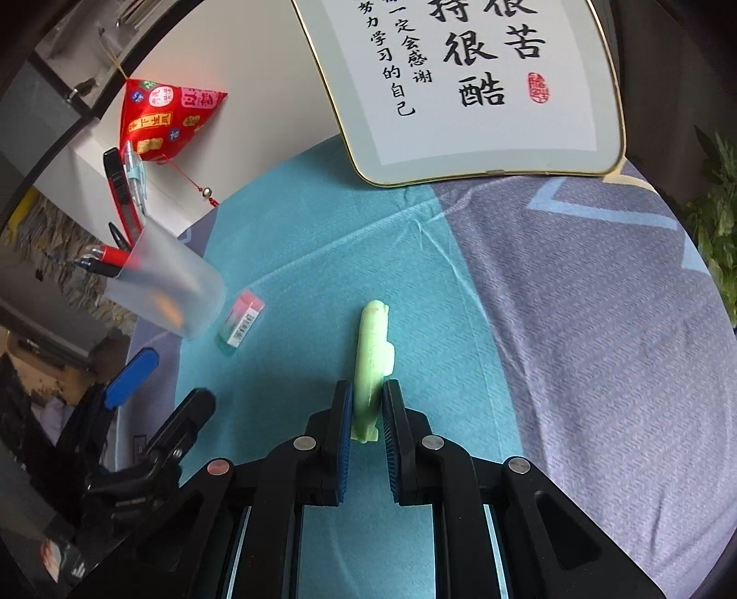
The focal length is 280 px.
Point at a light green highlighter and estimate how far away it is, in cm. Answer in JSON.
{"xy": [374, 358], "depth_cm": 12.9}
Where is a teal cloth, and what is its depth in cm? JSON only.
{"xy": [318, 242], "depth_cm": 19.8}
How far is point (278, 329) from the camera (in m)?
0.180
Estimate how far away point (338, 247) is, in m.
0.186
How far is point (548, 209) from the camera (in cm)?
13.0
